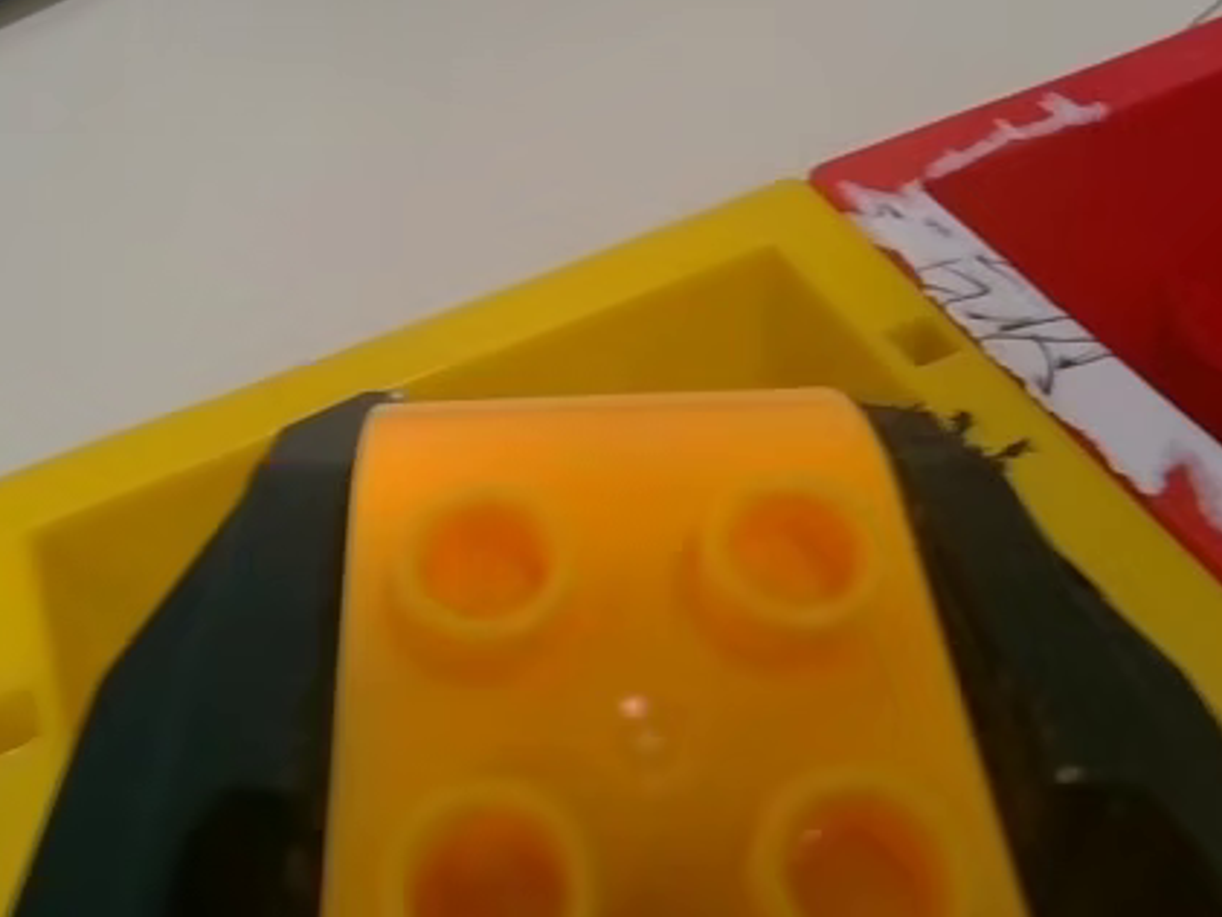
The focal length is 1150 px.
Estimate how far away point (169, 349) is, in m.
0.264
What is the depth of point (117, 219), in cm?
30.2
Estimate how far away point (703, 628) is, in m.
0.067
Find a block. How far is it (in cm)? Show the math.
Pixel: (660, 767)
Edge pixels: (338, 702), (962, 702)
Size in the image = 962 - 338 = 624 px
Physical size ≈ 3.6 cm
Depth = focal length * physical size / size in the image = 1150 * 3.6 / 624 = 6.6 cm
